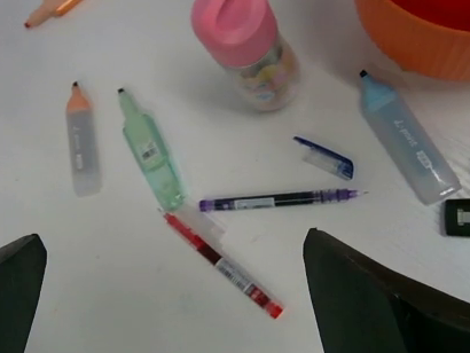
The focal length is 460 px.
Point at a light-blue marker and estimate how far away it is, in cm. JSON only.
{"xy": [414, 153], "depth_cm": 29.8}
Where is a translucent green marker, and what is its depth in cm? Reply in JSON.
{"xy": [142, 134], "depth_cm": 37.4}
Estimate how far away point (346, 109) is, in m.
0.328
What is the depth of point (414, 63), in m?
0.285
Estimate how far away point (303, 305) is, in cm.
32.0
